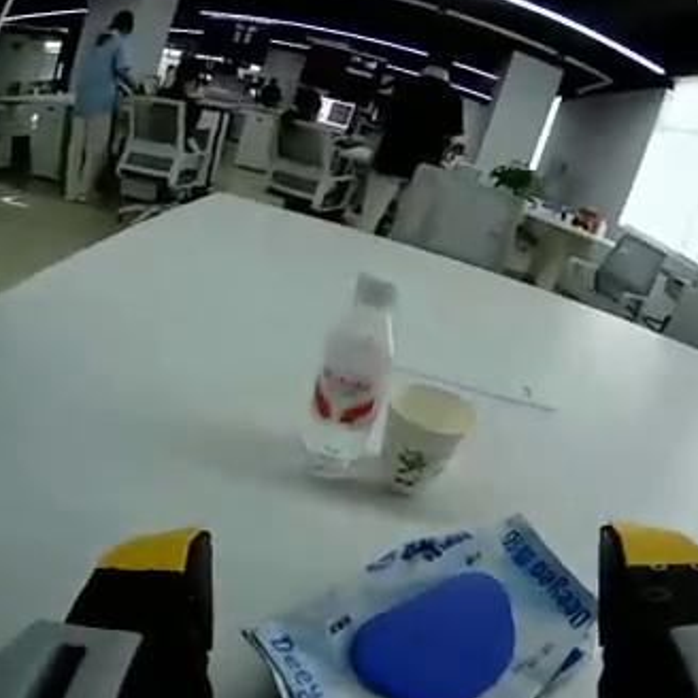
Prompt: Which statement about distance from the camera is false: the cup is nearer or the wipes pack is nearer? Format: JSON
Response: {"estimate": "the cup is nearer"}

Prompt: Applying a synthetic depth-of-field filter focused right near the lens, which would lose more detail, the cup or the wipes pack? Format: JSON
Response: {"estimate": "the cup"}

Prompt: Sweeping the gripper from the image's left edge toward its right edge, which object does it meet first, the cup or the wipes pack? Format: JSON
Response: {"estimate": "the wipes pack"}

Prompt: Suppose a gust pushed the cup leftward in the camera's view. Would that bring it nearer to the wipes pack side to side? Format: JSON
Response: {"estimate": "yes"}

